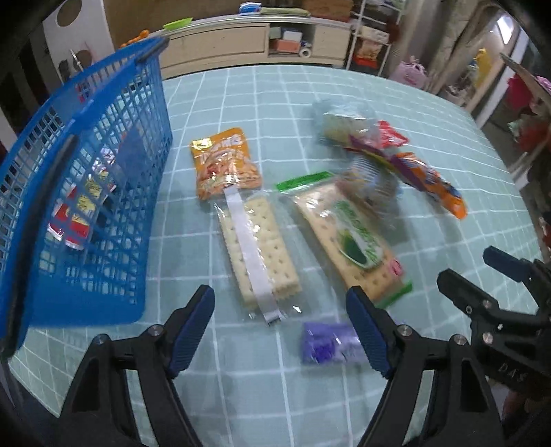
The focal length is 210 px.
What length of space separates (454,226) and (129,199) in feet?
0.948

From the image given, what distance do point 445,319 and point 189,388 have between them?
0.194 m

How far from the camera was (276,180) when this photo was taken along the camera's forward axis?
6.45 inches

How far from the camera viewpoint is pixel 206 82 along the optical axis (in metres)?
0.236

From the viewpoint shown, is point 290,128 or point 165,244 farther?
point 290,128

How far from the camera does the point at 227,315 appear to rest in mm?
119

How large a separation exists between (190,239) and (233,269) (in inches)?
1.54

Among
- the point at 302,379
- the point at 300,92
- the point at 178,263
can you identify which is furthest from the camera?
the point at 300,92

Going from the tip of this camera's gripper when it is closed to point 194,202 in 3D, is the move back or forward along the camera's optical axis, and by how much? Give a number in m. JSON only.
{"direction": "forward", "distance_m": 0.021}

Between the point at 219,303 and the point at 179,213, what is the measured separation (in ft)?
0.244

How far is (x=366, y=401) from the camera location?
0.096 metres

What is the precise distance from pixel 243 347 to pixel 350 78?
15.23 inches

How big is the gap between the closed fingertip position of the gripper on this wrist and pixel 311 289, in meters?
0.021

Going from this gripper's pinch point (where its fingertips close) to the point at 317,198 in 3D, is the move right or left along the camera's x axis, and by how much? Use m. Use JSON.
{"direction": "right", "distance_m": 0.029}

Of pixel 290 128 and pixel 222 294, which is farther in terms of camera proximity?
pixel 290 128

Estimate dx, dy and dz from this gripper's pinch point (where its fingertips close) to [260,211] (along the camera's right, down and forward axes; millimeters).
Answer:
(-12, -48, 16)

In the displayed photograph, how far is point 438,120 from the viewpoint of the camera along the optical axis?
0.253 m

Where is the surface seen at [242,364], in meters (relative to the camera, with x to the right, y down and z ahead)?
(-0.022, 0.080, 0.107)

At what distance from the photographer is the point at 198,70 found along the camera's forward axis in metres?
1.049

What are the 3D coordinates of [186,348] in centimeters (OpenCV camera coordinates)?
(-3.7, 4.8, 7.0)

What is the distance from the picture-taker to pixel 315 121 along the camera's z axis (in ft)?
0.661

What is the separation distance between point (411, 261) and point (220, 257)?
143mm

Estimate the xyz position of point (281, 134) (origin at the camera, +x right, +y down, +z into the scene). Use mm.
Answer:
(2, -93, 188)

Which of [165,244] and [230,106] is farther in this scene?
[230,106]

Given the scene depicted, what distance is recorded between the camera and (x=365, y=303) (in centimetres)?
8.8

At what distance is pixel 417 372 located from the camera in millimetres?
45

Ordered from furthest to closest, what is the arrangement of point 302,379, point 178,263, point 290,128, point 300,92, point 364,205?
point 300,92 → point 290,128 → point 364,205 → point 178,263 → point 302,379
